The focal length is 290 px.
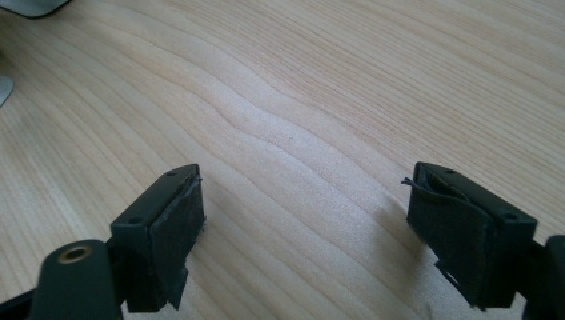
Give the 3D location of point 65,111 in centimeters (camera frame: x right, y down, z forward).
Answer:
(-9.6, -2.1, 12.7)

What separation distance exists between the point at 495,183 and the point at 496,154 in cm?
1.4

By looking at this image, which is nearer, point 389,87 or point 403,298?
point 403,298

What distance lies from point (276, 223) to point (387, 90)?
81 millimetres

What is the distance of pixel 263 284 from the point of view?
93 millimetres

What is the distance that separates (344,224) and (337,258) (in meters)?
0.012

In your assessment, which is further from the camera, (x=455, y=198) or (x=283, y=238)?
(x=283, y=238)

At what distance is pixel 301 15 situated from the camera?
0.528ft

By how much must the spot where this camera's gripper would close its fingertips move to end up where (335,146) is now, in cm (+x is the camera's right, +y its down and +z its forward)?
(1.3, -1.2, 0.7)

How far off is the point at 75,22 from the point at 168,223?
6.17 inches

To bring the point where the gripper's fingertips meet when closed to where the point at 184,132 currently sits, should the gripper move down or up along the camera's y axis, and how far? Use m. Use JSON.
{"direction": "up", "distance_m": 0.018}

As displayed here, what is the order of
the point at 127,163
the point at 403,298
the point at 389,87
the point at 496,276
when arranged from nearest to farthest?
the point at 496,276, the point at 403,298, the point at 127,163, the point at 389,87

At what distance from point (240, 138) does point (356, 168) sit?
0.049 metres

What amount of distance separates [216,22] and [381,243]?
0.455 ft

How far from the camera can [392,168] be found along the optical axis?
0.114m

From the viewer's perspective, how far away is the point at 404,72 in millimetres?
140

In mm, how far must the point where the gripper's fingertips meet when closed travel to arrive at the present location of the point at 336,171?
13

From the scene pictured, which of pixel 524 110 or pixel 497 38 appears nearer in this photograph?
pixel 524 110

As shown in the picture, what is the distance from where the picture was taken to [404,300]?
9.1 centimetres

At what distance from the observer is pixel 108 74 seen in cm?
13.9

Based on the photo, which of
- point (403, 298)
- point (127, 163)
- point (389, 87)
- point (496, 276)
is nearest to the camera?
point (496, 276)

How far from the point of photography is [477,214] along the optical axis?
0.063m

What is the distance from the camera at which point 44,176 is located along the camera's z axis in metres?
0.112

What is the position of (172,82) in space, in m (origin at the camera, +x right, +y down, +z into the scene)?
(-0.052, -0.037, 0.136)

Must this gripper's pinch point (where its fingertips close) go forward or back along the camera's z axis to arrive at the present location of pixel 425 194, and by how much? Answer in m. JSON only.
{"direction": "back", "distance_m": 0.032}

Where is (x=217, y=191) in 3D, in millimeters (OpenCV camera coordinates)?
(-24, 12, 109)

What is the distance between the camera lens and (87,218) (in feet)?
0.340
